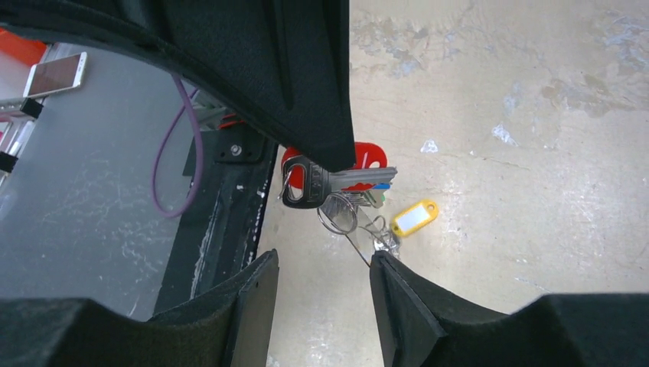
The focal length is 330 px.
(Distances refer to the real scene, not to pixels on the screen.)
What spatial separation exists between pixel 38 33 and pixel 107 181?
45.0 centimetres

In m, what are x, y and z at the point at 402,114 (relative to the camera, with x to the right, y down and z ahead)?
(0.080, -0.083, 0.373)

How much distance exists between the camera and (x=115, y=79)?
570mm

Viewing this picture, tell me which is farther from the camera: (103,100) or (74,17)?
(103,100)

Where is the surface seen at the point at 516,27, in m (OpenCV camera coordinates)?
(0.206, -0.179, 0.365)

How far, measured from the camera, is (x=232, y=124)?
43.2cm

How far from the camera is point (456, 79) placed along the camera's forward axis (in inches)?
14.43

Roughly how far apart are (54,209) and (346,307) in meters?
0.476

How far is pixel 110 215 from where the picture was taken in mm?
455

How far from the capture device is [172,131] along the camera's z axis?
18.69 inches

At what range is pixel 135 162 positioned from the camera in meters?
0.477

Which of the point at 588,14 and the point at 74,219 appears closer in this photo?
the point at 588,14

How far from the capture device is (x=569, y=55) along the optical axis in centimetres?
33.5

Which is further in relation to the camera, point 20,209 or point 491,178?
point 20,209

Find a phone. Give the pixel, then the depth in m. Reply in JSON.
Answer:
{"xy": [55, 74], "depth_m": 0.622}

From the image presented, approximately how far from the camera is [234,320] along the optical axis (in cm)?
7.8

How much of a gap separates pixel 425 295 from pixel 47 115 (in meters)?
0.759
